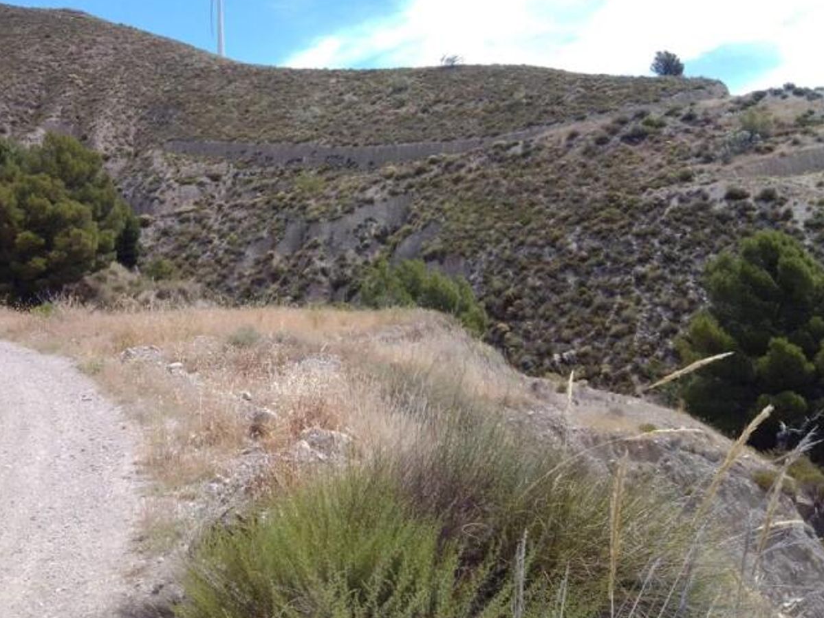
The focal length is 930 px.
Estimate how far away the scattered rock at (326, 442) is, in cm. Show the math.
Edges: (301, 436), (349, 446)
Physical span: about 33.1 cm
Apparent span = sqrt((349 - 301)^2 + (446 - 436)^2) = 49 px
Distance = focal length * physical span / apparent span = 930 * 33.1 / 49 = 628.2 cm
